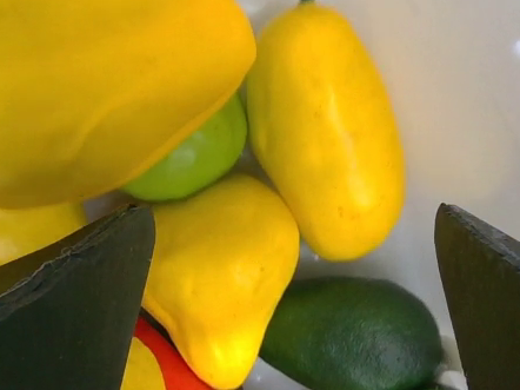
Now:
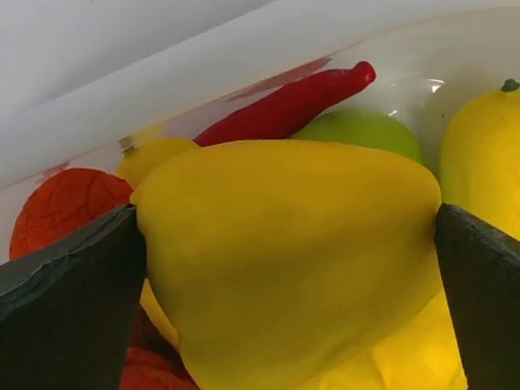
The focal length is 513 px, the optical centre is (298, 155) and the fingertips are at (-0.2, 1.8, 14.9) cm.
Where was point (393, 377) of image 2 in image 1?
[194, 286]
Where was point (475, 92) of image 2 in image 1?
[282, 9]
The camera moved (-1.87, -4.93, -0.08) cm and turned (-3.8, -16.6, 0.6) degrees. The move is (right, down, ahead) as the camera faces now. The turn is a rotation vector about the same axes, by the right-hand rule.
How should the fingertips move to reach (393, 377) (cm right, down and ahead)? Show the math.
Same point in image 1: (194, 286)
Lens distortion: small
Without the rotation = (194, 286) rotated by (3.8, 16.6, -0.6) degrees = (346, 249)
Shift in y = 249 − 377 = -128 px
Pixels from centre = 249 − 155 = 94 px
Depth = (focal length × move down − pixels from centre × move ahead) ÷ shift = (513 × (-4.93) − 94 × (-0.08)) ÷ (-128) = (-2529.09 − (-7.52)) ÷ (-128) = -2521.57 ÷ (-128) = 19.7 cm
Right of the camera = (x − centre x) × depth ÷ focal length = (393 − 298) × 19.7 ÷ 513 = 3.6 cm
Down from the camera = (y − centre y) × depth ÷ focal length = (377 − 155) × 19.7 ÷ 513 = 8.5 cm
Offset = (right, down, depth) − fingertips = (3.6, 8.5, 19.7) − (-0.2, 1.8, 14.9) = (3.8, 6.7, 4.8) cm
Between the fingers? no
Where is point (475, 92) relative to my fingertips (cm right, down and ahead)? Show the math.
Same point in image 1: (282, 9)
Lens distortion: small
Without the rotation = (282, 9) rotated by (3.8, 16.6, -0.6) degrees = (433, -35)
Shift in y = -35 − 92 = -127 px
Pixels from centre = -35 − 155 = -190 px
Depth = (focal length × move down − pixels from centre × move ahead) ÷ shift = (513 × (-4.93) − (-190) × (-0.08)) ÷ (-127) = (-2529.09 − 15.2) ÷ (-127) = -2544.29 ÷ (-127) = 20.0 cm
Right of the camera = (x − centre x) × depth ÷ focal length = (475 − 298) × 20.0 ÷ 513 = 6.9 cm
Down from the camera = (y − centre y) × depth ÷ focal length = (92 − 155) × 20.0 ÷ 513 = -2.5 cm
Offset = (right, down, depth) − fingertips = (6.9, -2.5, 20.0) − (-0.2, 1.8, 14.9) = (7.1, -4.3, 5.1) cm
Between the fingers? no
